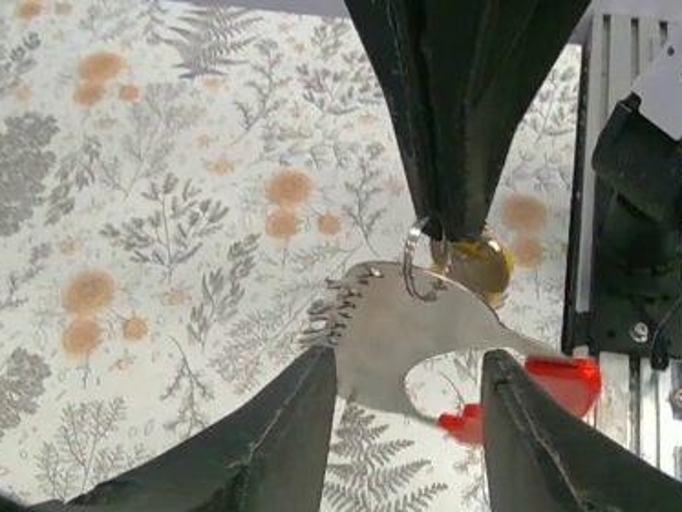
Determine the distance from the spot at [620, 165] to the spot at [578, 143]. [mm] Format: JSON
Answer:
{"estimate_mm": 207}
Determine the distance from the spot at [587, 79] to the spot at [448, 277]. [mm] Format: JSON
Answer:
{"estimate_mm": 593}
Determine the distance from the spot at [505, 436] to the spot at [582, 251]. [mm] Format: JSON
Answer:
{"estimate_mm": 474}
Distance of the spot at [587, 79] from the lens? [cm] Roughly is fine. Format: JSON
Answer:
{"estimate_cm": 69}
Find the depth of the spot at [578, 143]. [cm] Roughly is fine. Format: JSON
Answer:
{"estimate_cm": 66}
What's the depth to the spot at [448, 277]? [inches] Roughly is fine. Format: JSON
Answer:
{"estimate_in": 7}
